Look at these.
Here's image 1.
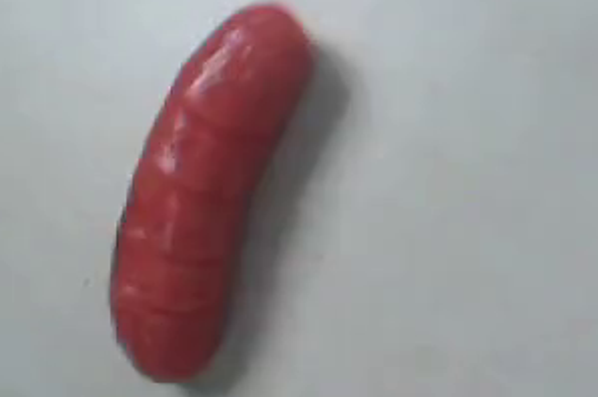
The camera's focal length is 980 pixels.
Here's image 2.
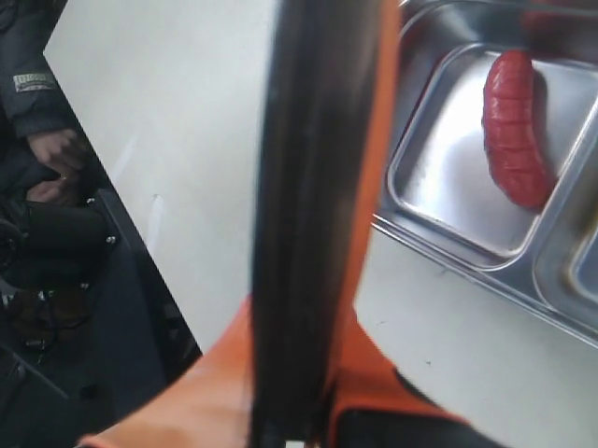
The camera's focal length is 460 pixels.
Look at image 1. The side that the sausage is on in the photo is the left.
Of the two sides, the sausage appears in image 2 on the right.
